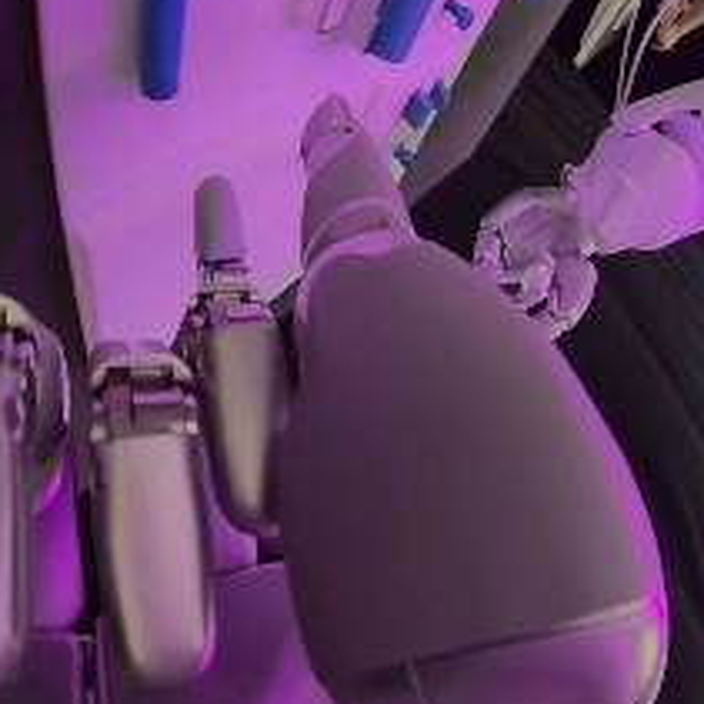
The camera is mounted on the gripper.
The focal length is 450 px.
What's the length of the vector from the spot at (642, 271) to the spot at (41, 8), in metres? 2.12 m
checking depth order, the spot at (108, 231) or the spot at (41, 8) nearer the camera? the spot at (41, 8)
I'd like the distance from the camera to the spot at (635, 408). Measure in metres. 1.34 m
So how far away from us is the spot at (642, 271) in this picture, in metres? 1.72 m
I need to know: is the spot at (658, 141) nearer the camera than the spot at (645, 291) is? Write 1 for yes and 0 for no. 1
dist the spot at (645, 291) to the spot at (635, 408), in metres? 0.55 m
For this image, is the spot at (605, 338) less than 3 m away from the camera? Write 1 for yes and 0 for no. 1
